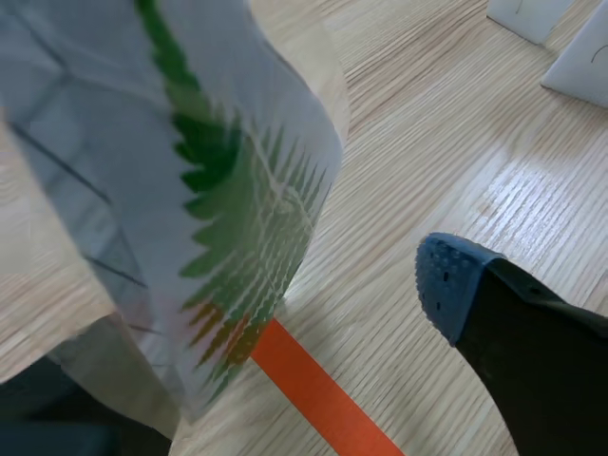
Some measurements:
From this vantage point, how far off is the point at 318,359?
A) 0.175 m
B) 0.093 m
A)
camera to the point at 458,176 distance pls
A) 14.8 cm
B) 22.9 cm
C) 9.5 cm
B)
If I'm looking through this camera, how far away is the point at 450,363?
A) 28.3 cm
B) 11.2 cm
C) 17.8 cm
C)
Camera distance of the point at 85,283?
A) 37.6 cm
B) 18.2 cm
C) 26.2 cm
B)
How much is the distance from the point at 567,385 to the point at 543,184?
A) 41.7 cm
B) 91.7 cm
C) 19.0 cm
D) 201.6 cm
C)
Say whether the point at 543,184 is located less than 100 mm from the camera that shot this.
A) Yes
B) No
B)
